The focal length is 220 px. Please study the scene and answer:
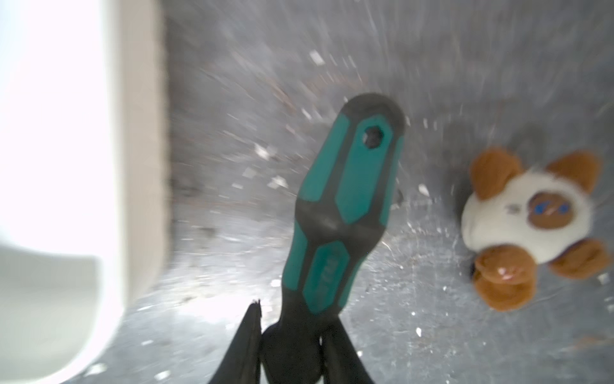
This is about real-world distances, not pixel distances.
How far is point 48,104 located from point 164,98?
0.081 m

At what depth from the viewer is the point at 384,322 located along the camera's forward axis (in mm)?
172

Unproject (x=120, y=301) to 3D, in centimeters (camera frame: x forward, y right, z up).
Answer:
(10.3, -8.6, -4.9)

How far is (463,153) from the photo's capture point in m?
0.164

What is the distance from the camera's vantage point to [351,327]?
171mm

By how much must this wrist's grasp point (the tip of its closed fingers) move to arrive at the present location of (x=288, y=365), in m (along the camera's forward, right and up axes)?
(-0.032, -0.004, 0.003)

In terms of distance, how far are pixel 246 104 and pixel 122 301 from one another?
0.430ft

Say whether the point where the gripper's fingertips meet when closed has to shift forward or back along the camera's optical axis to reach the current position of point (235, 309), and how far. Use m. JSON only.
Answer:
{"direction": "forward", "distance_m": 0.073}

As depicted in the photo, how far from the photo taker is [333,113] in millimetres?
161

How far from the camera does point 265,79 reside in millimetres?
158

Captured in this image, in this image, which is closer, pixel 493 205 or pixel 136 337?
pixel 493 205

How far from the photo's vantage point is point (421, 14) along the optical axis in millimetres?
158

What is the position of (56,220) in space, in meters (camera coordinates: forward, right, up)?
(0.159, -0.180, -0.020)

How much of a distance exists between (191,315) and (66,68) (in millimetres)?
189

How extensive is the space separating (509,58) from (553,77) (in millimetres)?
37

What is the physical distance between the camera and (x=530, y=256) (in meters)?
0.131

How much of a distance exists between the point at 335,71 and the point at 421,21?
0.237 feet

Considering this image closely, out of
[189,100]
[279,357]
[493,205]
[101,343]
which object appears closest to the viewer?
[279,357]

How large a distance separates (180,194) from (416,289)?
19.5cm

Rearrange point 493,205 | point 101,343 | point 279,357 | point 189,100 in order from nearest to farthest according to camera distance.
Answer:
point 279,357
point 101,343
point 493,205
point 189,100

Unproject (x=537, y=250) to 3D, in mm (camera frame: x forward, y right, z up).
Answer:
(131, 145, -33)

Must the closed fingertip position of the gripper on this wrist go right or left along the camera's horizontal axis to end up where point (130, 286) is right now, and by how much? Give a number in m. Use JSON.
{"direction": "left", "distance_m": 0.088}

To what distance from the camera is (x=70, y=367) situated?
0.325 ft

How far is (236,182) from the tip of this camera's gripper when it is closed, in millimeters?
100

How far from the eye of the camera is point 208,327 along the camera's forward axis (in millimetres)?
168

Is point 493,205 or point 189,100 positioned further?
point 189,100
